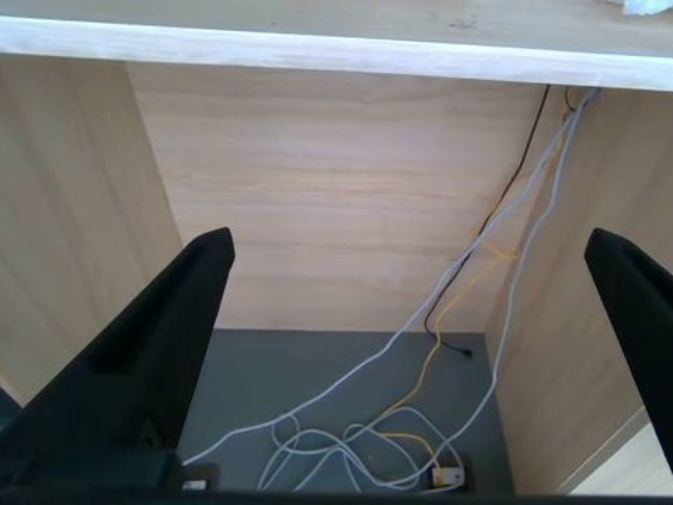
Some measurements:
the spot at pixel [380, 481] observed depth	1074 millimeters
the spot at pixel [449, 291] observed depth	1190 millimeters
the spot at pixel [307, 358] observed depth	1282 millimeters
